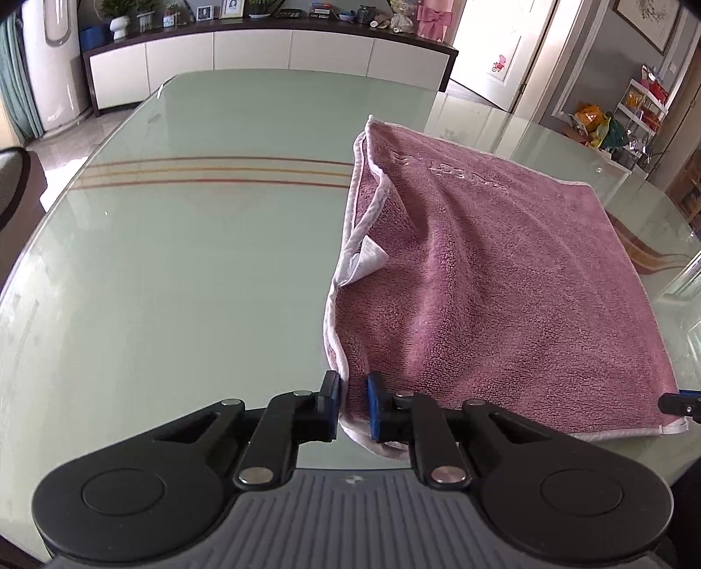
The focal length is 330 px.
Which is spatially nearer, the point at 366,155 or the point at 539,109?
the point at 366,155

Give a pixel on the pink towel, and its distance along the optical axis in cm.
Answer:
[491,279], 24.0 cm

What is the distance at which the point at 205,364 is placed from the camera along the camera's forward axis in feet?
0.65

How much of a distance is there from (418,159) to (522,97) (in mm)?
2458

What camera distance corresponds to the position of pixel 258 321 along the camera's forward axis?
0.22 meters

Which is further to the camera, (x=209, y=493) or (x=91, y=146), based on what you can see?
(x=91, y=146)

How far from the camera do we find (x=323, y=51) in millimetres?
1242

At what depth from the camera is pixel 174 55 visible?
1118 millimetres

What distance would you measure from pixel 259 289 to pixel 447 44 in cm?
180.6

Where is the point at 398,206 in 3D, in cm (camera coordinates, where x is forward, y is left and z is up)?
(26.2, -3.8, 7.8)

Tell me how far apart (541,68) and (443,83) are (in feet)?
3.52

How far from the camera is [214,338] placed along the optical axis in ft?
0.68

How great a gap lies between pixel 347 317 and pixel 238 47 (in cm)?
166.6

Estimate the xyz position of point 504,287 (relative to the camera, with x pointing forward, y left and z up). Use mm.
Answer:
(239, -119, 11)

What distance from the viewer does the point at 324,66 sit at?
130.9 cm

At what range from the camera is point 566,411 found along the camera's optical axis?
7.20 inches

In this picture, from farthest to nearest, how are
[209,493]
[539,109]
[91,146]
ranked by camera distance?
1. [539,109]
2. [91,146]
3. [209,493]

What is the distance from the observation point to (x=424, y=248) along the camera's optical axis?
244mm
